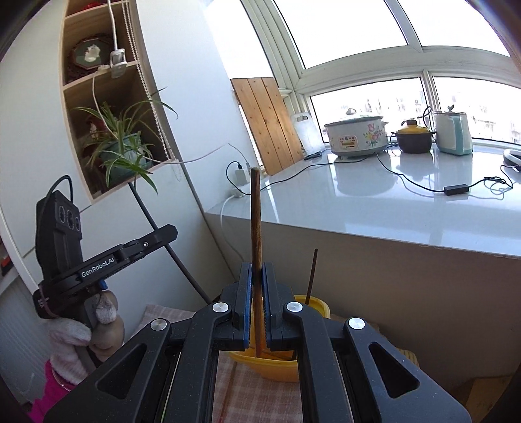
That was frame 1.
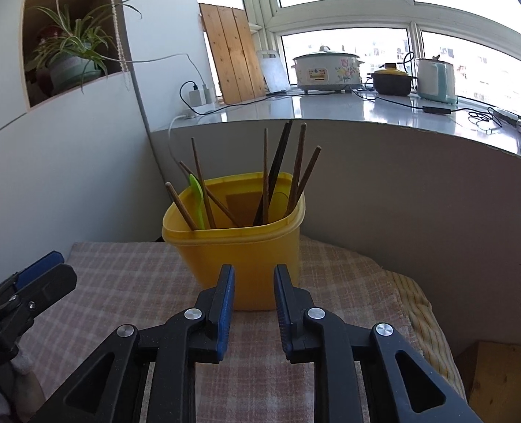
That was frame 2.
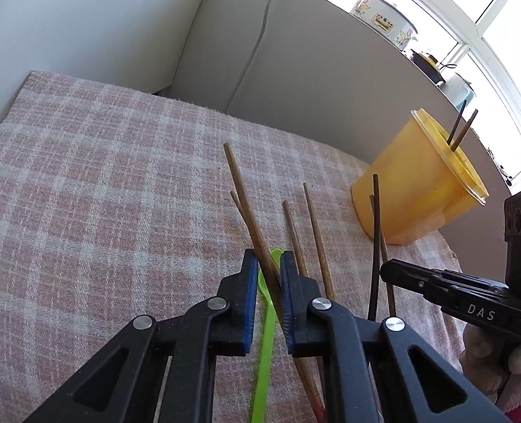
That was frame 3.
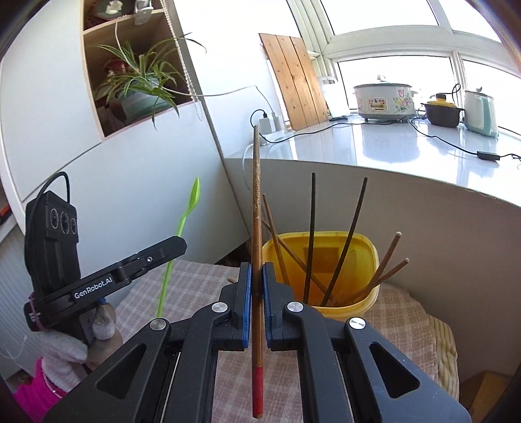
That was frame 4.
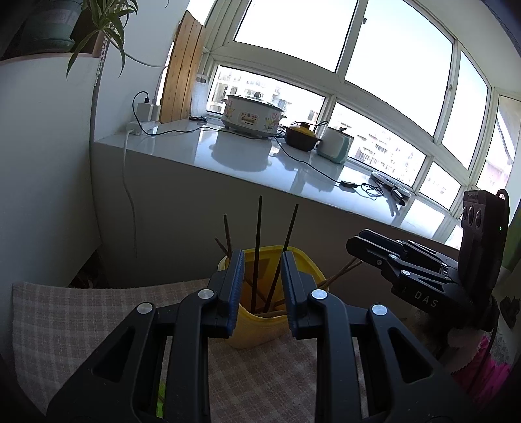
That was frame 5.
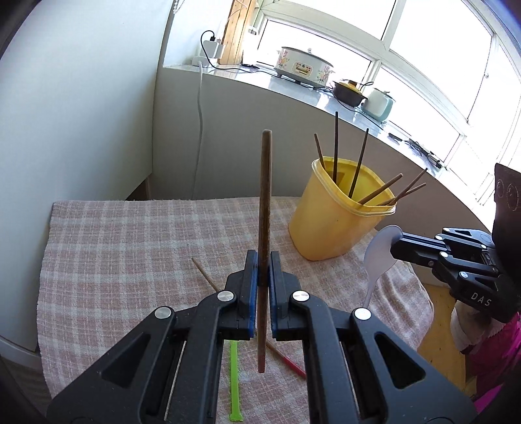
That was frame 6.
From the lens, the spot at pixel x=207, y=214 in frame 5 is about 40.1 cm away.
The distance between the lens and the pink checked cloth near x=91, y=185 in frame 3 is 14.8 cm.
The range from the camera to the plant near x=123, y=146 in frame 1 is 36.4 cm.
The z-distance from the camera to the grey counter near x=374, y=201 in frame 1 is 36.0 cm.
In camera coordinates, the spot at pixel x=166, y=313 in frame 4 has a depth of 36.1 cm.
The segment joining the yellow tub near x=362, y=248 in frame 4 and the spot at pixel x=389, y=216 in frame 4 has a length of 10.8 cm.
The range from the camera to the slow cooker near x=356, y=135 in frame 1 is 61.1 cm.
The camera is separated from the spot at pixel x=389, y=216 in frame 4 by 27.0 cm.
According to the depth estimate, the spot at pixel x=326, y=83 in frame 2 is 65.3 cm from the camera.
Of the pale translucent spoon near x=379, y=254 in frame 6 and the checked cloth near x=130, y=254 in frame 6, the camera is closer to the pale translucent spoon.
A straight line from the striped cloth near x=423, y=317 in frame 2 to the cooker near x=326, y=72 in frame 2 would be 73.8 cm long.
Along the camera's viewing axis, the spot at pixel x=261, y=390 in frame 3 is 12.7 cm out.
